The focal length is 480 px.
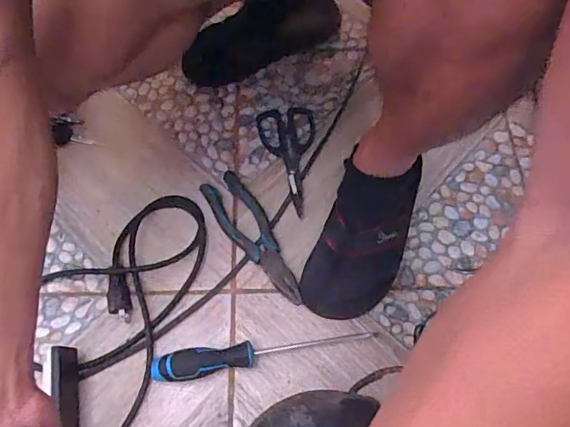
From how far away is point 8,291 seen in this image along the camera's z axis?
13.28 inches

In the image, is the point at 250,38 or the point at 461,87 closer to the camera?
the point at 461,87

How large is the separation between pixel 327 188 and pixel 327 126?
0.11 meters

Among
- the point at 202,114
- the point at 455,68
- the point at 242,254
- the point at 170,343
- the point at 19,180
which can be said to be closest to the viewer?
the point at 455,68

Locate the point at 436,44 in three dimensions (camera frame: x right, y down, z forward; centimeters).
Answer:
(9.2, -10.2, 28.7)

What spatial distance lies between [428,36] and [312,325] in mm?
380

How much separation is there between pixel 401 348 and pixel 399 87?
32.3 cm

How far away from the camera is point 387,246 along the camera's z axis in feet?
1.90

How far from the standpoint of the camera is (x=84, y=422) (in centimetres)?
52.4

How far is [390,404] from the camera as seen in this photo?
26.3cm

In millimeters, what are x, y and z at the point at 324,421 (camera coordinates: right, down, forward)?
(31, 163, 372)

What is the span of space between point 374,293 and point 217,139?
12.39 inches

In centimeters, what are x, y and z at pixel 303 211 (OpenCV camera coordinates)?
(2.5, -0.2, 63.9)

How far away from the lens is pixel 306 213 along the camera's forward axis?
0.64 metres

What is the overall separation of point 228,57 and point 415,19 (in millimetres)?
520

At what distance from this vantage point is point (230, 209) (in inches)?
25.44

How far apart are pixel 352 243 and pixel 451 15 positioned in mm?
339

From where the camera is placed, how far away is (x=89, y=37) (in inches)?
17.13

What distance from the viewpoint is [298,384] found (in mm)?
543

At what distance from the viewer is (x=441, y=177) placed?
668 millimetres

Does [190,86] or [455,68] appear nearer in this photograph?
[455,68]

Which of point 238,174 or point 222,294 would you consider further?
point 238,174

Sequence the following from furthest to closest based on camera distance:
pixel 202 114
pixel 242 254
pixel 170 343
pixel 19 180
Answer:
pixel 202 114 > pixel 242 254 > pixel 170 343 > pixel 19 180
